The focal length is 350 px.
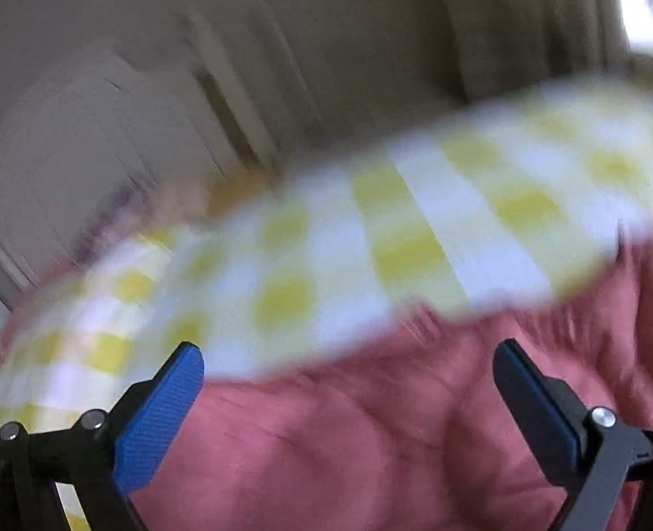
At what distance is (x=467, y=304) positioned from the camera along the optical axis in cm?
23.6

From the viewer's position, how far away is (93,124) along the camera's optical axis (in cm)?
93.1

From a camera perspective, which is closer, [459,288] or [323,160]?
[459,288]

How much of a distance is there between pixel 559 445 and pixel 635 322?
153 millimetres

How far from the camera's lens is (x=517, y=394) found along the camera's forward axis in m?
0.087

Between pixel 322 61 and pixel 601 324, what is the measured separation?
1027 mm

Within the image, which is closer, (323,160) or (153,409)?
(153,409)

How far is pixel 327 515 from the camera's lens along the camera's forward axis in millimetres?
155

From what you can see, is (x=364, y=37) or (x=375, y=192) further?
(x=364, y=37)

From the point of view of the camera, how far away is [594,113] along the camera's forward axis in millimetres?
321

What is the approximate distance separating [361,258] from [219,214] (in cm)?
69.1

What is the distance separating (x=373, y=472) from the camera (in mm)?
166

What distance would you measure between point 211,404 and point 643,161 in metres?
0.451

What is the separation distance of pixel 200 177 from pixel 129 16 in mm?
605

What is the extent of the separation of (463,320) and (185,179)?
101.8cm

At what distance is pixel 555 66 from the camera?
0.519 meters

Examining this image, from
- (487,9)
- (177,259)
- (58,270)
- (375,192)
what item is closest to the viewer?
(375,192)

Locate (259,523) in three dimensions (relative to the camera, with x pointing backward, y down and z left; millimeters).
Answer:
(-165, 154, 43)

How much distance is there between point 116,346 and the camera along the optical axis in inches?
14.28

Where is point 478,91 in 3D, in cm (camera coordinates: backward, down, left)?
(-75.5, -44.3, -38.3)

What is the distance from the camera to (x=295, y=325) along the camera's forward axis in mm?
295

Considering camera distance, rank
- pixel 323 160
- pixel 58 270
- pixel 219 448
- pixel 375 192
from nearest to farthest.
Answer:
pixel 219 448
pixel 375 192
pixel 323 160
pixel 58 270

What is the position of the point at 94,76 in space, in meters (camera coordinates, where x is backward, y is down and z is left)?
(-0.838, -0.600, 0.776)
